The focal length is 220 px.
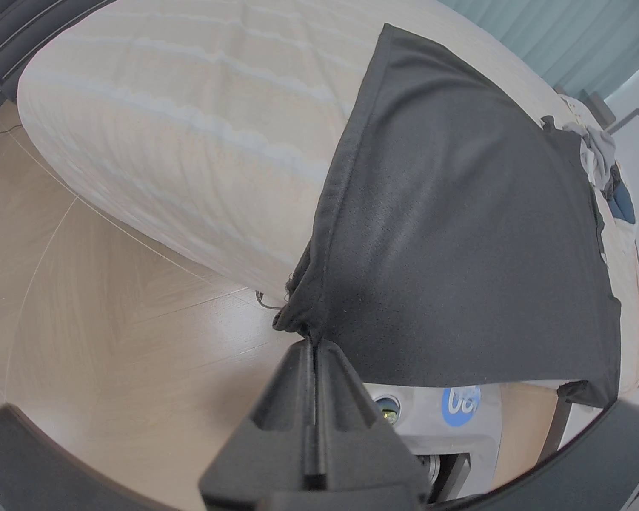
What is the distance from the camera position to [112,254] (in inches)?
17.50

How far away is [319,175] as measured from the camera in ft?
0.464

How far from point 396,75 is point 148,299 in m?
0.640

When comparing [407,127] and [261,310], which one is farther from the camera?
[261,310]

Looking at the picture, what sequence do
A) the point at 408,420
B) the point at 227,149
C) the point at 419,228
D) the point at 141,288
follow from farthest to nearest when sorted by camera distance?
the point at 141,288 → the point at 408,420 → the point at 419,228 → the point at 227,149

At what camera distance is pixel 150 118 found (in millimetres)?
122

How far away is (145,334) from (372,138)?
0.603m

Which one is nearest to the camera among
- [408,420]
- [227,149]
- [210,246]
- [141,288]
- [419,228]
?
[227,149]

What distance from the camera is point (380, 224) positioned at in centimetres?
15.0

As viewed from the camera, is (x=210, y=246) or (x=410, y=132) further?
(x=210, y=246)

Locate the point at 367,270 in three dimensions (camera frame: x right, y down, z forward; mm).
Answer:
(31, 10, 143)

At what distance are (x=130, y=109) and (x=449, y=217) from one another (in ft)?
0.952

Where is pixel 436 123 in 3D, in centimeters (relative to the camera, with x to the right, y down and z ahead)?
(11.6, -12.6, 17.7)

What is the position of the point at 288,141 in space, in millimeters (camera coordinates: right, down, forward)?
(-21, -79, 141)

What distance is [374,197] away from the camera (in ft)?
0.497

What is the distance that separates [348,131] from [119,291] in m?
0.624

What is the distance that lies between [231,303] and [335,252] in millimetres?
445

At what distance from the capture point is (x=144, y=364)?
412 mm

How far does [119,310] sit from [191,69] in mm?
567

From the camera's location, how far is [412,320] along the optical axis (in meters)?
0.160

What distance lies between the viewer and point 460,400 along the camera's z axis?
0.948 feet

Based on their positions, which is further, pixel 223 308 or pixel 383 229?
pixel 223 308

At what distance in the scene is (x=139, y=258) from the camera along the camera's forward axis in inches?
18.26
